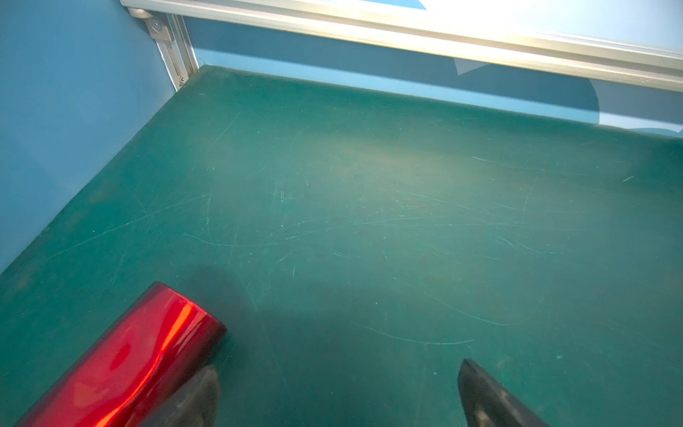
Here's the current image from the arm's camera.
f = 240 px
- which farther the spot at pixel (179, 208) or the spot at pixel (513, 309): The spot at pixel (179, 208).
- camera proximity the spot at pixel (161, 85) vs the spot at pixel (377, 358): The spot at pixel (377, 358).
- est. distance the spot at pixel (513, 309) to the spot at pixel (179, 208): 28.7 cm.
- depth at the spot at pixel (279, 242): 20.1 cm.
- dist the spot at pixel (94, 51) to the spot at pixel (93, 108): 6.2 cm.
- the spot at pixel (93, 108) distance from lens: 25.3 cm.
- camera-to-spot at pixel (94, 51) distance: 26.0 cm.
